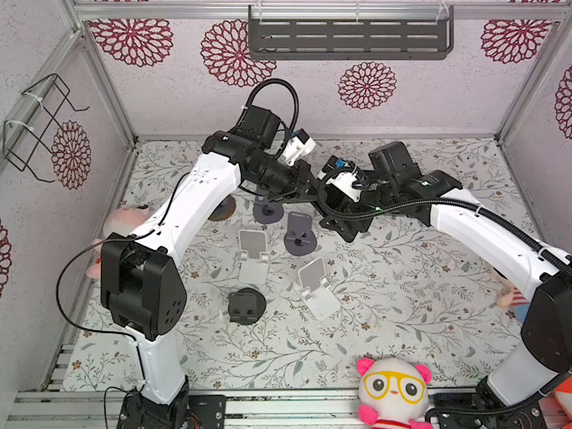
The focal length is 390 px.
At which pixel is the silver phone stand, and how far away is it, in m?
(253, 245), 0.914 m
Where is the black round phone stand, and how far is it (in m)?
(247, 307), 0.846 m
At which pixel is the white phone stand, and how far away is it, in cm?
(317, 291), 89.9 cm
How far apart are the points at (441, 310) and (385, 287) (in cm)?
13.0
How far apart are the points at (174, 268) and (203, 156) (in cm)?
18.4
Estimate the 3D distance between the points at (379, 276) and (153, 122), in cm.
82.5
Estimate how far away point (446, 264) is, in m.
0.97
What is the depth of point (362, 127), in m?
1.27
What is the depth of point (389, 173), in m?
0.68
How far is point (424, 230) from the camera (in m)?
1.03
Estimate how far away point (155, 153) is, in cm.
119.9
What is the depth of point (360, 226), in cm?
73.1
